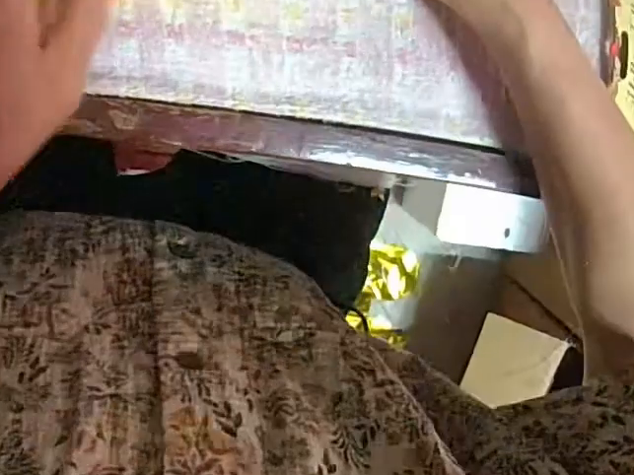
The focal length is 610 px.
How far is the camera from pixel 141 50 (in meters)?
0.279

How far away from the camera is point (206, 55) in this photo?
0.947 feet

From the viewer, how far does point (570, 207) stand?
29.7 centimetres

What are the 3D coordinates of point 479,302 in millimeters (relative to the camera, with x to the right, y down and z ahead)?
(298, 113, 1067)

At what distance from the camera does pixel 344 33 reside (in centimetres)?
29.9

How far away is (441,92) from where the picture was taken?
319 mm

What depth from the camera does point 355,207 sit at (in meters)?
0.566

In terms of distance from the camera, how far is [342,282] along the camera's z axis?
58.0cm

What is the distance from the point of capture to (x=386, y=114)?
31.5 cm

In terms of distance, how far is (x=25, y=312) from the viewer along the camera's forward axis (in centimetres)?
27.2
